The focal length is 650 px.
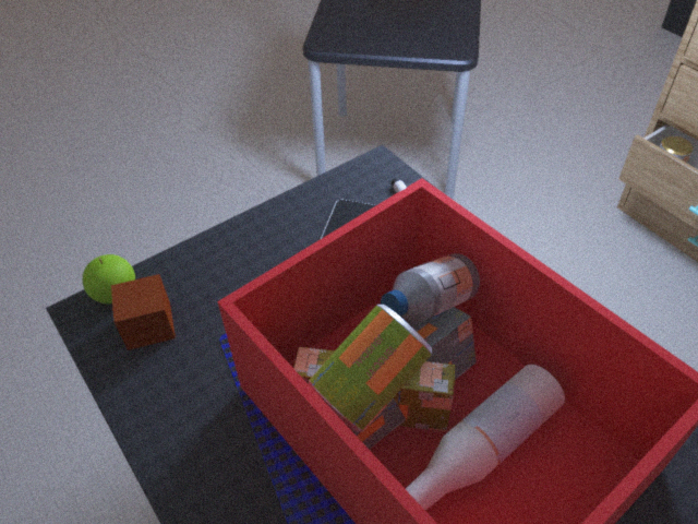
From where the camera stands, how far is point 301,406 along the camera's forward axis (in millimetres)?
632

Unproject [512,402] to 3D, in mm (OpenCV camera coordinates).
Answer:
(180, 155, 719)

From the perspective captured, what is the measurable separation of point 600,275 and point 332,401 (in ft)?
4.244

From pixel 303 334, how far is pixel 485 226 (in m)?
0.261

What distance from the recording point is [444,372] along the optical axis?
2.355 ft

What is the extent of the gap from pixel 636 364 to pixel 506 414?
0.144 m

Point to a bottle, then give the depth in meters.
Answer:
(489, 435), 0.695 meters

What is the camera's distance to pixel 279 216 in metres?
1.018

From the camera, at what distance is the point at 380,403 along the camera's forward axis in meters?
0.626

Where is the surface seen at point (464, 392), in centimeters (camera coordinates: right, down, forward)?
(14.1, 16.0, 79.7)

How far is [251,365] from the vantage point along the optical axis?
71.0cm

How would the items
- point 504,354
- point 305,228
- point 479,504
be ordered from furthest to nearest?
1. point 305,228
2. point 504,354
3. point 479,504

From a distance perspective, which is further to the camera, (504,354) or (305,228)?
(305,228)

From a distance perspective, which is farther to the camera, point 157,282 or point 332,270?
point 157,282

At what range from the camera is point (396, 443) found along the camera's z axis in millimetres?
754

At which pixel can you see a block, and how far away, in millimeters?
(142, 312), 817 millimeters

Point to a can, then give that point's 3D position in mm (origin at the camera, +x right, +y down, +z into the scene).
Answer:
(370, 367), at (20, 100, 617)

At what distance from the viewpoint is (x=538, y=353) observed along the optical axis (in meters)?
0.785

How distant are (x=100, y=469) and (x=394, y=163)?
2.952 ft

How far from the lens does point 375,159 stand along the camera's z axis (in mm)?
1106
